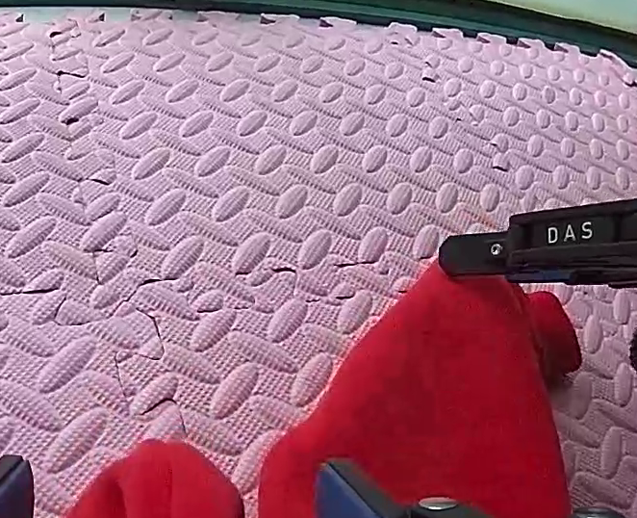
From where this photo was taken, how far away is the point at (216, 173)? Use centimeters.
41
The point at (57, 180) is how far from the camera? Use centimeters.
37
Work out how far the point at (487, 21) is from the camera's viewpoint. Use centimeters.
70
